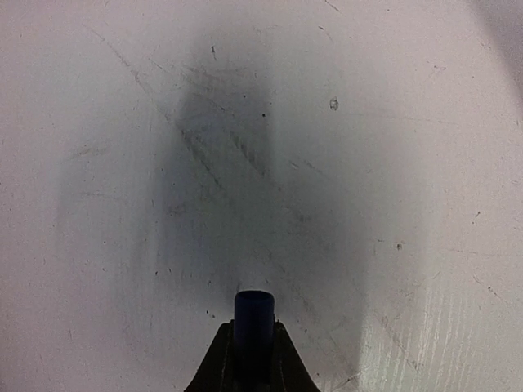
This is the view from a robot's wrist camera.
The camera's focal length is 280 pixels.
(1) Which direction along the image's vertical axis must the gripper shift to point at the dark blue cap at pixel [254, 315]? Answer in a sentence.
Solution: Aiming the end effector at the dark blue cap at pixel [254, 315] requires, in the camera image, a move up.
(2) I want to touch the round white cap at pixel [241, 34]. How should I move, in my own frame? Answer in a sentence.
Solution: I can't find the round white cap in this picture.
